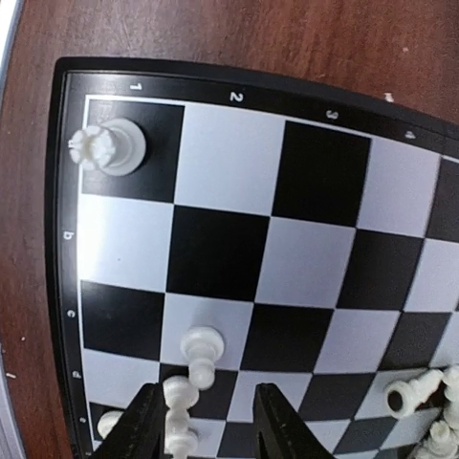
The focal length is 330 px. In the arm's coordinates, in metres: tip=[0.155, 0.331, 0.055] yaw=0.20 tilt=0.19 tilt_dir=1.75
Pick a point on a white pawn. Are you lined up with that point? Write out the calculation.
White pawn: at (202, 346)
Spot straight below the gripper: (208, 382)
Offset right in the image ≈ -0.002 m
Offset up in the image ≈ 0.007 m
Image right, in the arm's axes = (cos(yaw), sin(yaw)) = (cos(0.20), sin(0.20)) = (0.980, 0.199)
Image up, in the arm's axes = (-sin(yaw), cos(yaw)) = (-0.199, 0.980)
Move = offset right · image right + offset up · image up = -0.002 · (0.980, 0.199) + 0.007 · (-0.199, 0.980) = (-0.003, 0.006) m
Target = tip + move = (0.155, 0.331) + (-0.003, 0.006) = (0.152, 0.337) m
Length of the move = √((-0.003)² + 0.006²) = 0.007 m
Lined up (within 0.02 m)? 0.007 < 0.02, so yes
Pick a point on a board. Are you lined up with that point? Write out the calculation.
Board: at (316, 222)
Spot straight below the gripper: (208, 382)
Offset right in the image ≈ 0.037 m
Offset up in the image ≈ 0.052 m
Image right, in the arm's axes = (cos(yaw), sin(yaw)) = (cos(0.20), sin(0.20)) = (0.980, 0.199)
Image up, in the arm's axes = (-sin(yaw), cos(yaw)) = (-0.199, 0.980)
Move = offset right · image right + offset up · image up = 0.037 · (0.980, 0.199) + 0.052 · (-0.199, 0.980) = (0.026, 0.058) m
Target = tip + move = (0.155, 0.331) + (0.026, 0.058) = (0.181, 0.389) m
Length of the move = √(0.026² + 0.058²) = 0.064 m
Lined up (within 0.02 m)? 0.064 ≥ 0.02, so no
